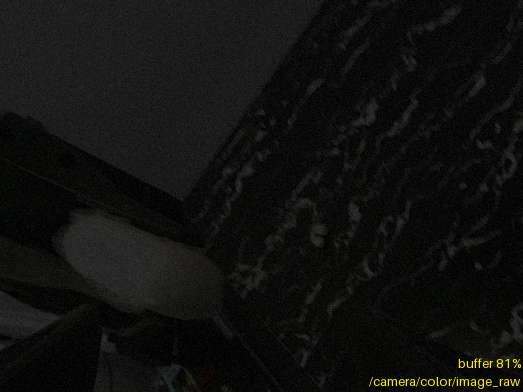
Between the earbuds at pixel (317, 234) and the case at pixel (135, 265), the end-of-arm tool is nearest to the case.
